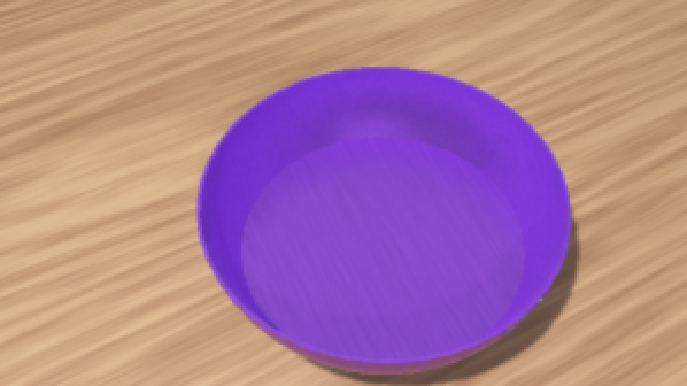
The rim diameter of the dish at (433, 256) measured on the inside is 12.8 cm.
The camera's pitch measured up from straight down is 39 degrees.
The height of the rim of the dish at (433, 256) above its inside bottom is 2.8 cm.
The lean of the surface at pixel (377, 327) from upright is 90 degrees.
